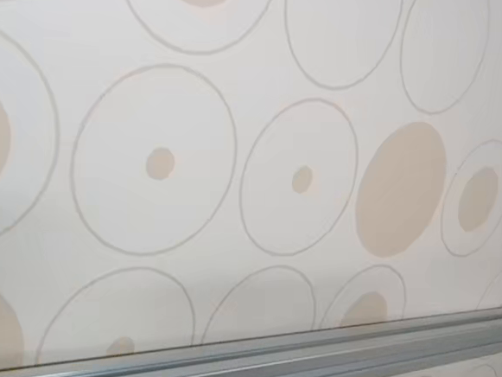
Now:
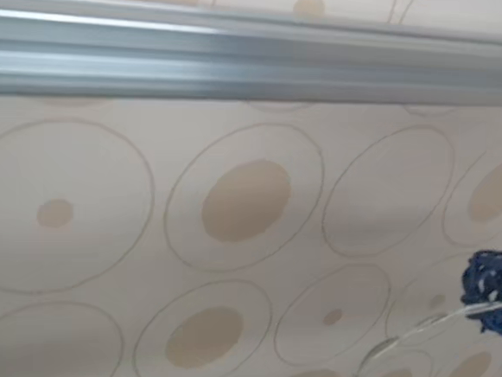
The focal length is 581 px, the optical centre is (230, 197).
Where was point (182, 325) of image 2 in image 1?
out of view
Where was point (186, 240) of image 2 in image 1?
out of view
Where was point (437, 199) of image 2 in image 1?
out of view
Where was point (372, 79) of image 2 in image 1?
out of view
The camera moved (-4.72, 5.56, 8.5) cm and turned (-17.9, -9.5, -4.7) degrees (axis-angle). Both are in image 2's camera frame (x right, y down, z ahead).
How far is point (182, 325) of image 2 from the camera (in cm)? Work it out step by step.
In image 1: out of view, so can't triangulate
Depth ≈ 38.9 cm
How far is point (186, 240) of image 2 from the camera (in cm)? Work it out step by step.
In image 1: out of view, so can't triangulate
Depth ≈ 34.6 cm
